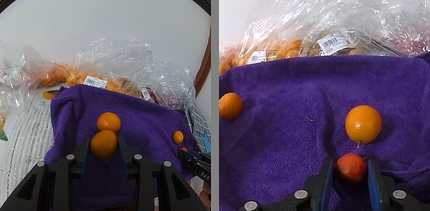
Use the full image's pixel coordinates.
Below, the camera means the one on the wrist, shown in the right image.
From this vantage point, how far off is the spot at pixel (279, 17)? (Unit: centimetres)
It's 30.9 centimetres away.

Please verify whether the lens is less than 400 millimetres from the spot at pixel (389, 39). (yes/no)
yes

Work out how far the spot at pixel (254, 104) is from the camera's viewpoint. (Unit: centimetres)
About 22.8 centimetres from the camera.

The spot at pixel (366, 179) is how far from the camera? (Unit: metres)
The depth is 0.111 metres.

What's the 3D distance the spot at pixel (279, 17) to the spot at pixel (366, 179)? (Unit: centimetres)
Somewhere around 34.0 centimetres.

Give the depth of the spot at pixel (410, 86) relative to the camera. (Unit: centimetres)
About 16.5 centimetres from the camera.

